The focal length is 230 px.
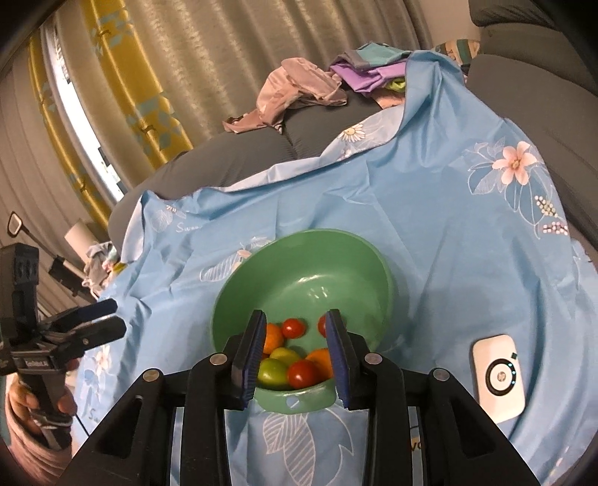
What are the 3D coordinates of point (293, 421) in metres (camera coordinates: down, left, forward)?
(0.176, 0.004, 0.201)

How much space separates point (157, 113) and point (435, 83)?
1.115 m

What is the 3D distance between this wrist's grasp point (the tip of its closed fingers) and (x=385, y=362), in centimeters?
6.3

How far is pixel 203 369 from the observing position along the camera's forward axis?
0.228ft

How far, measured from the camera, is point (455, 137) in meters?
0.406

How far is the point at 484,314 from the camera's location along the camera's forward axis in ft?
0.673

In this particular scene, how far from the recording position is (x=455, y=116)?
0.392 metres

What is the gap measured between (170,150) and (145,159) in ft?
0.574

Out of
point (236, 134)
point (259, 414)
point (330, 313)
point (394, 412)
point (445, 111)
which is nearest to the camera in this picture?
point (394, 412)

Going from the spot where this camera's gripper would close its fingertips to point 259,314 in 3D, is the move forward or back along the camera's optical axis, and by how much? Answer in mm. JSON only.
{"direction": "back", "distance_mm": 19}

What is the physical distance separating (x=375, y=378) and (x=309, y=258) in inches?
9.79

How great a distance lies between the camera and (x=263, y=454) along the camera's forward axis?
17.8 centimetres

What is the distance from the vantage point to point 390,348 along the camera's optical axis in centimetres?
22.6

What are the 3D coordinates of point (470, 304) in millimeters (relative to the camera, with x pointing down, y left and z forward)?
(59, -214, 223)

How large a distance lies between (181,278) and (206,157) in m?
0.389

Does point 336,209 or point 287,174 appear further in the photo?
point 287,174

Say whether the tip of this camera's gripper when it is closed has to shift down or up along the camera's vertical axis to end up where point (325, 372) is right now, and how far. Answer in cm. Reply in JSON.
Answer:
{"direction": "down", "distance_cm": 7.0}

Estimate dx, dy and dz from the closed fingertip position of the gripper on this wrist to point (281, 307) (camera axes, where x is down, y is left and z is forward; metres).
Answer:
(0.034, 0.025, 0.188)

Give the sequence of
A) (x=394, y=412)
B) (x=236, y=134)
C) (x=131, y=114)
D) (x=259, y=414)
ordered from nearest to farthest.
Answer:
1. (x=394, y=412)
2. (x=259, y=414)
3. (x=236, y=134)
4. (x=131, y=114)

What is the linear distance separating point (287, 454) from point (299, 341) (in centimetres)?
14.2

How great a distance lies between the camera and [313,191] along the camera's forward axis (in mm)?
520

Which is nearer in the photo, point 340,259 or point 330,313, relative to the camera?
point 330,313

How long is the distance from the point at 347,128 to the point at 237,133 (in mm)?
320

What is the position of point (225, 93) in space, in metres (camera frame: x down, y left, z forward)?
(-0.738, 0.328, 0.811)

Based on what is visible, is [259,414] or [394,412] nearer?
[394,412]

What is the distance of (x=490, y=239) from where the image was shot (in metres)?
0.271

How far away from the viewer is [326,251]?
11.73 inches
